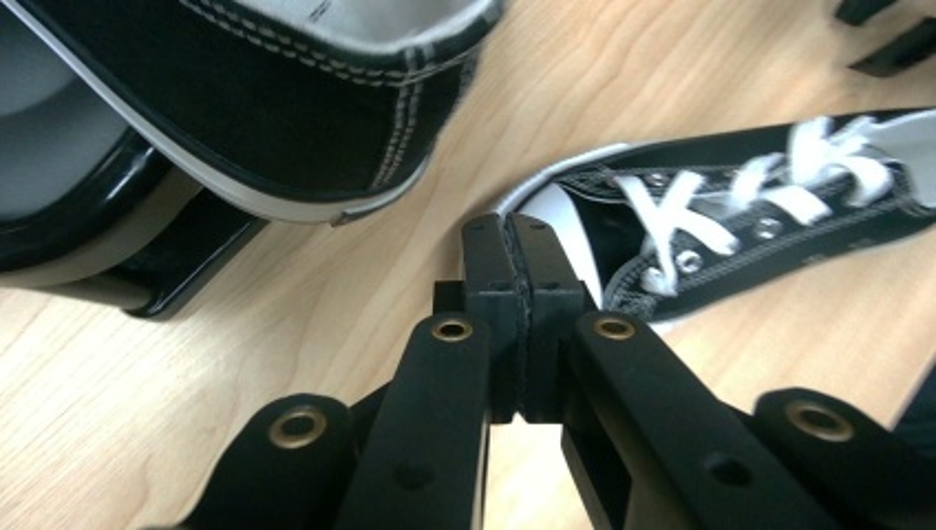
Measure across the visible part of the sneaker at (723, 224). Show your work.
True span ≈ 7.2 cm
Edge pixels: (712, 137), (732, 292)
Span in pixels = √((732 - 712)² + (292 - 137)²) = 156 px
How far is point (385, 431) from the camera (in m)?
0.058
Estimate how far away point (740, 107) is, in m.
0.270
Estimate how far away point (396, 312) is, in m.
0.231
